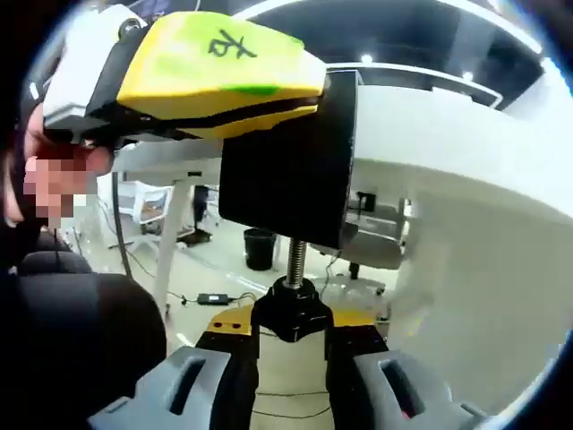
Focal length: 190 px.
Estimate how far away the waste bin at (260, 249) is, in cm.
142.2
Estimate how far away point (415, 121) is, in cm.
3.8
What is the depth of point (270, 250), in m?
1.371
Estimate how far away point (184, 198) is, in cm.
54.6
